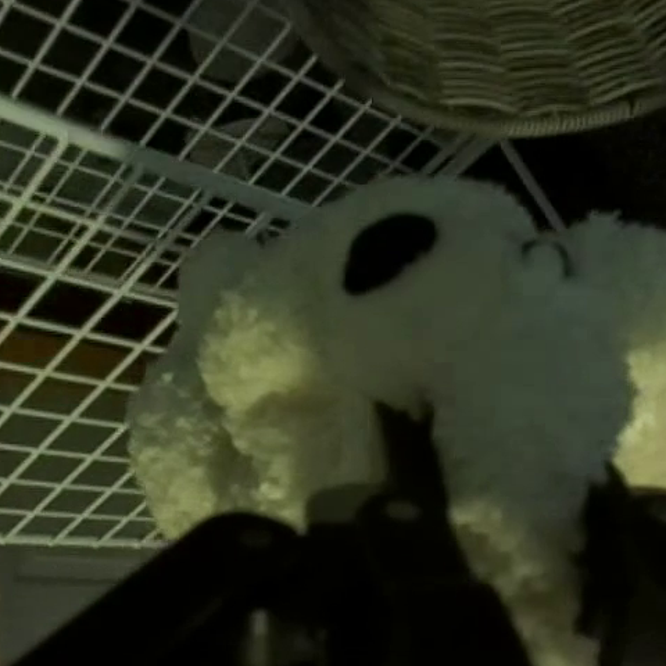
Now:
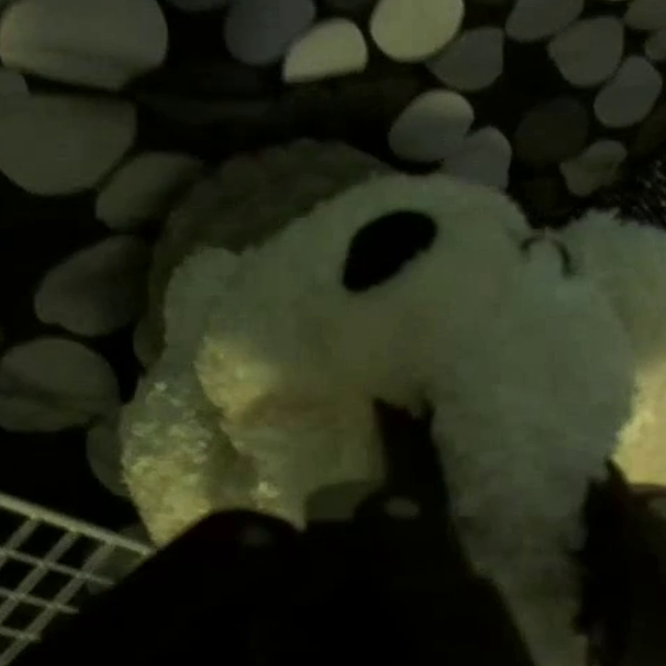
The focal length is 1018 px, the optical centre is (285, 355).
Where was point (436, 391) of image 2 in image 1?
moved
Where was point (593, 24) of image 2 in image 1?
out of view
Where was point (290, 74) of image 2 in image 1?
out of view
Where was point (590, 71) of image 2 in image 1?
out of view
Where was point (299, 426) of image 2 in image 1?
moved
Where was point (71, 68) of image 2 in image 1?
out of view
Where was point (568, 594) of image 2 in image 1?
on the gripper
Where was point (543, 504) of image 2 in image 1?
on the gripper
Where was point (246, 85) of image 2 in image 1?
out of view
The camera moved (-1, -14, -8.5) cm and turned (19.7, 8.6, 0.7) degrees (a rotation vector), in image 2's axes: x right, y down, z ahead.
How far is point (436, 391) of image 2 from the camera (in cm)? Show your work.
Match in image 1: it moved, so can't triangulate
Depth ≈ 15.4 cm
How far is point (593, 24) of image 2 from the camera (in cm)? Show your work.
Match in image 1: out of view, so can't triangulate
Depth ≈ 64.0 cm
